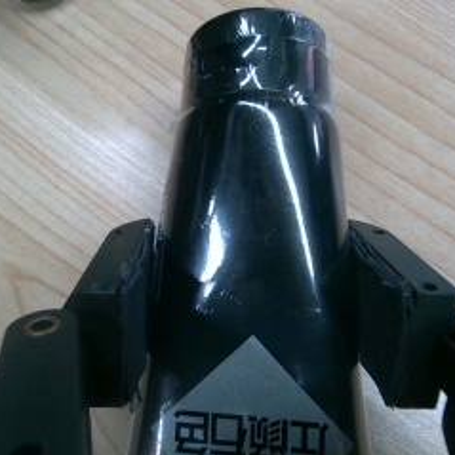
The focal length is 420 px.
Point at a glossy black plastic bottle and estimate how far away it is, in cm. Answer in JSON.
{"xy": [252, 284], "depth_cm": 7.5}
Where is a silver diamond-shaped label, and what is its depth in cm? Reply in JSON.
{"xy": [248, 414], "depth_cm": 7.0}
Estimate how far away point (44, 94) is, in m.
0.134
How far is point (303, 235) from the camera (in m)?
0.077
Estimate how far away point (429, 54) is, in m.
0.134
